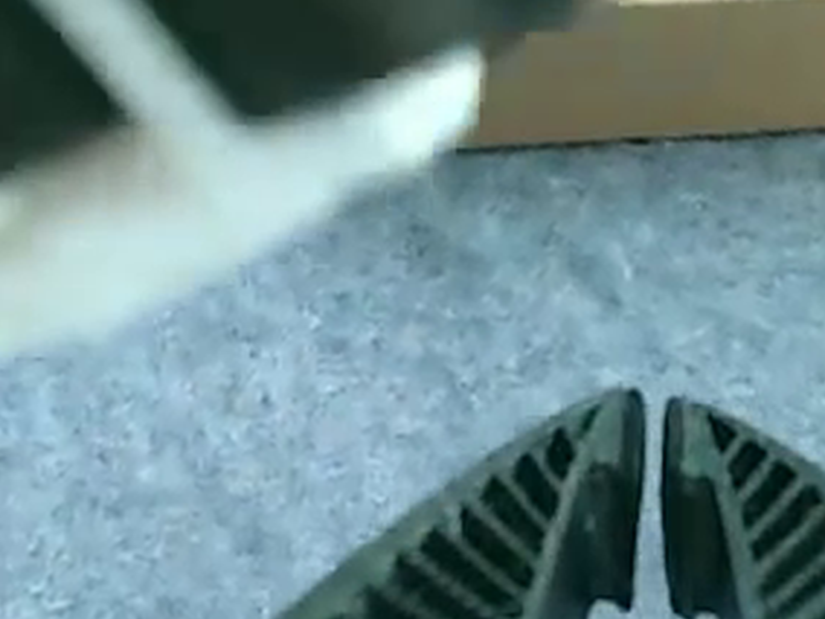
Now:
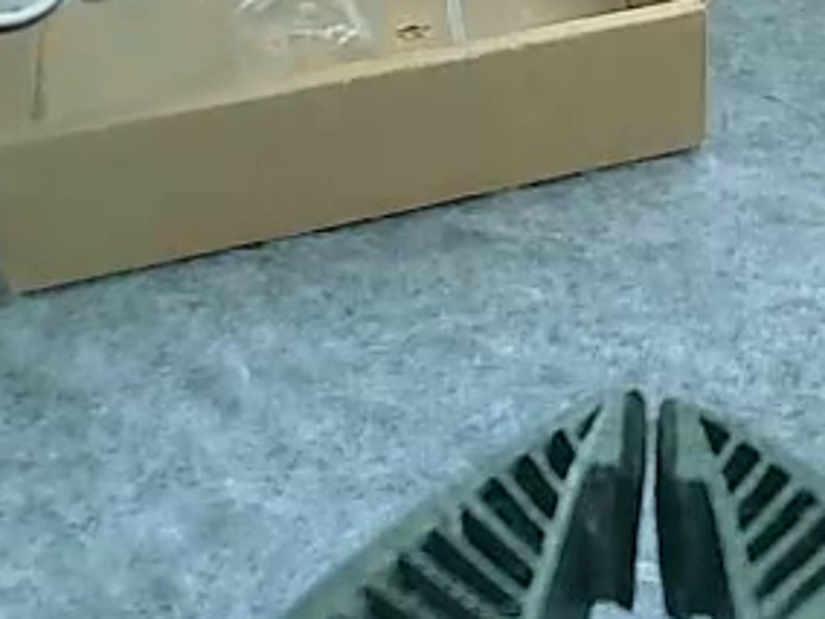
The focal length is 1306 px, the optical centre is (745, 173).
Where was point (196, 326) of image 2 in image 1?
[582, 213]
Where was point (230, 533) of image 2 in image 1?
hidden
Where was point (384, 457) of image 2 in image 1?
[750, 378]
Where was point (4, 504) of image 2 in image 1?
[404, 351]
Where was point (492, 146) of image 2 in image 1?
out of view
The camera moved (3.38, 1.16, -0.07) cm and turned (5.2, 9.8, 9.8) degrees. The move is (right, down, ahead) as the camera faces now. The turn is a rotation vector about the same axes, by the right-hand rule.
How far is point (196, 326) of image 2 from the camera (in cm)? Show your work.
Same point in image 1: (582, 213)
Lens distortion: small
Without the rotation = (582, 213) rotated by (-5.2, -9.8, -9.8) degrees = (367, 384)
Disparity in x = 367 − 196 = 171 px
Pixels from centre = 367 − 745 = -378 px
Depth = (focal length × move right − pixels from centre × move ahead) / disparity = (1306 × 3.38 − (-378) × (-0.07)) / 171 = (4414.28 − 26.46) / 171 = 4387.82 / 171 = 25.7 cm
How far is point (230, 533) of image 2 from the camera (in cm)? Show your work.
Same point in image 1: hidden, so can't triangulate
Depth ≈ 22.9 cm
